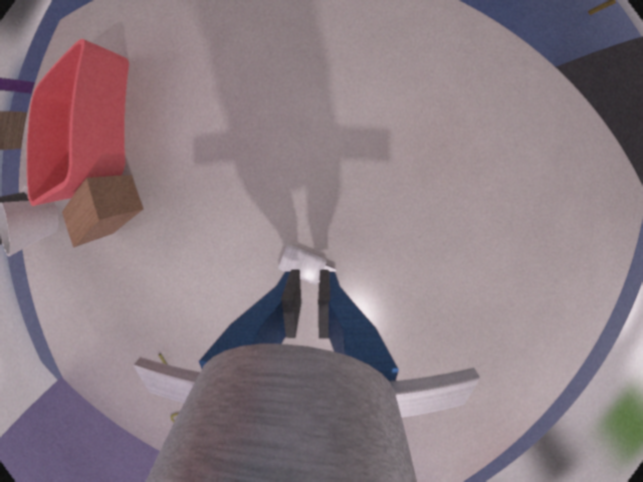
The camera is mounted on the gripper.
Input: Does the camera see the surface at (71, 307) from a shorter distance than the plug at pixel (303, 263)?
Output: No.
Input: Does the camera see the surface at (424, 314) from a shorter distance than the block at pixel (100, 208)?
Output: No.
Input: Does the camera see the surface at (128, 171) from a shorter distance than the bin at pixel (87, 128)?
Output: No.
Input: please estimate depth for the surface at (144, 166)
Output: 16.8 centimeters, roughly.
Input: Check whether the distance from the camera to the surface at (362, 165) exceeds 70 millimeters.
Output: Yes.
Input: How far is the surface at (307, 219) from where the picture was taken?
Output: Roughly 17.3 centimeters from the viewpoint.
